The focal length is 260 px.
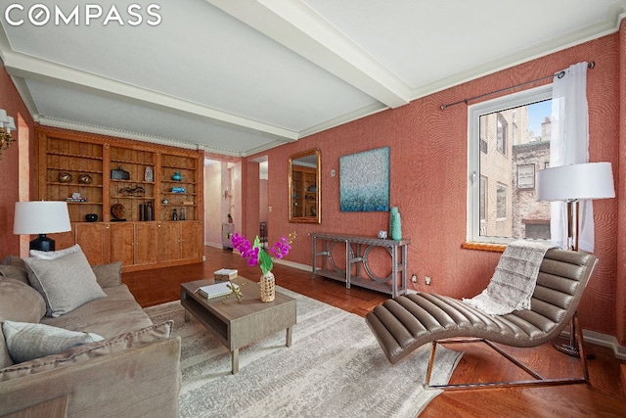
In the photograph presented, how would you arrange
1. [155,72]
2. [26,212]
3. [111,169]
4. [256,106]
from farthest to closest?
[111,169] → [256,106] → [155,72] → [26,212]

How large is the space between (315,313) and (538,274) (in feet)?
6.45

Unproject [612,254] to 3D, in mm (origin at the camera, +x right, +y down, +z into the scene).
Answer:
(2369, 356, 2059)

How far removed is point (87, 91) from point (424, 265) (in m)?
4.38

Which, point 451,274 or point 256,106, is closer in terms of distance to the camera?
point 451,274

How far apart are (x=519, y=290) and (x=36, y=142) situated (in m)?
6.40

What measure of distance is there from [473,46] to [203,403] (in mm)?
3457

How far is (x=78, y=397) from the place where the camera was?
0.75 metres

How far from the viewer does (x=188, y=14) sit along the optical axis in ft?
6.37

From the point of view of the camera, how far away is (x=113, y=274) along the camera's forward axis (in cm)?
238

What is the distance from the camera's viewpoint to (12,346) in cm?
89

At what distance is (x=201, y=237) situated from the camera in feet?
18.4

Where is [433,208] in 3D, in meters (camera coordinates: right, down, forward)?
(1.44, -0.01, 3.11)

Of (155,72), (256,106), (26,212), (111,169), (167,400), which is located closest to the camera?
(167,400)

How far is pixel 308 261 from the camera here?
4785 millimetres

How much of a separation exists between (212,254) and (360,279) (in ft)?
14.2

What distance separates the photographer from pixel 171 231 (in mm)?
5250

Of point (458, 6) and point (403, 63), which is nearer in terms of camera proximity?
point (458, 6)

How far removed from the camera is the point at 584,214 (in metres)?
2.15

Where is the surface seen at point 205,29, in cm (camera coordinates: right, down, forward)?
(-87, -145, 211)

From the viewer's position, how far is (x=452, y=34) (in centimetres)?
223

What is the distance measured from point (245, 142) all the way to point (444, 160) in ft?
13.1

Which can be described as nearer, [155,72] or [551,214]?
[551,214]
